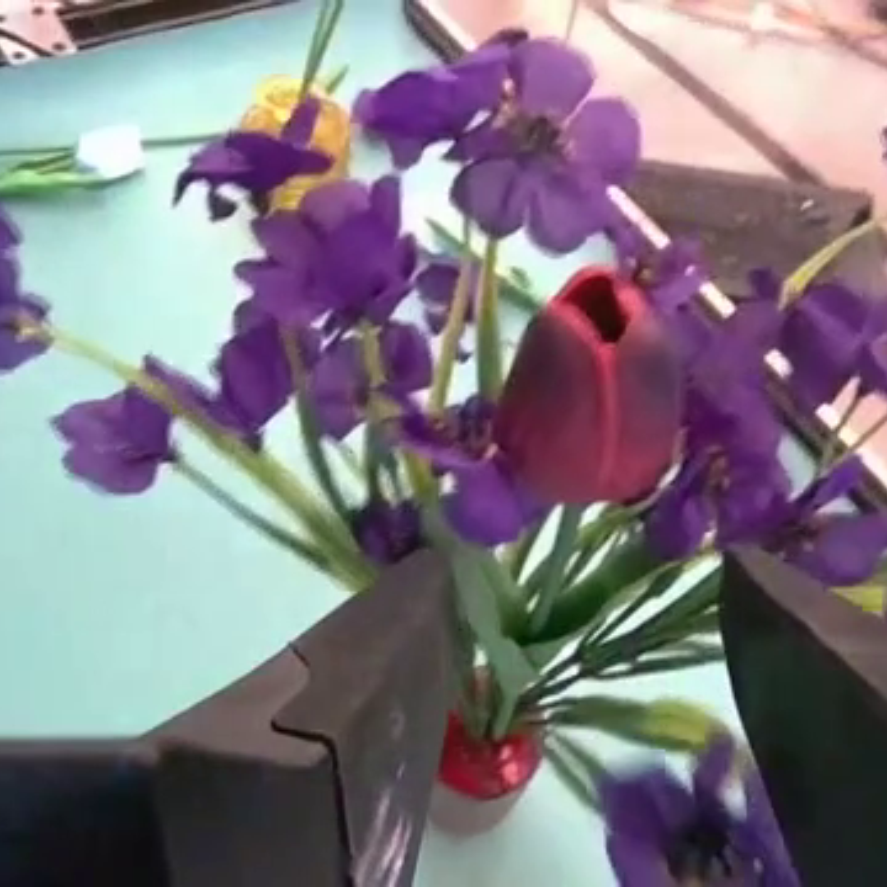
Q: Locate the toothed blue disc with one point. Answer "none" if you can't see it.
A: none
Q: How far into the scene is the dark red tulip, counting from the camera? Answer "none" if you can't see it.
A: ~0.132 m.
